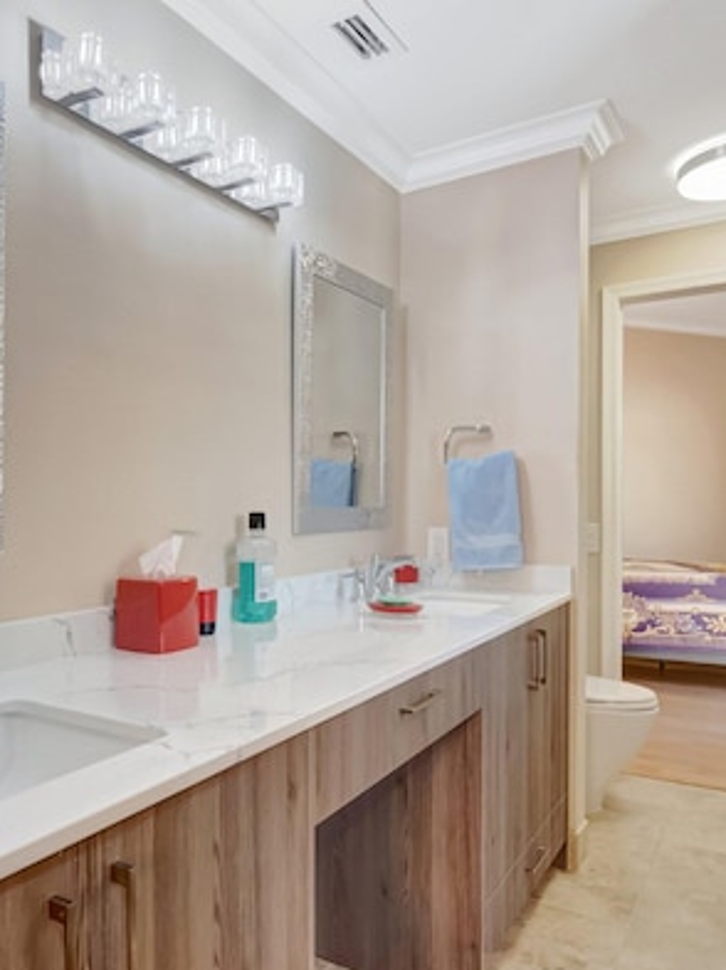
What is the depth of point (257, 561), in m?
1.86
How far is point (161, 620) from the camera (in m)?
1.49
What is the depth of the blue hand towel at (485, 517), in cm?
249.6
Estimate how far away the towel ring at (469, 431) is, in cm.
258.8
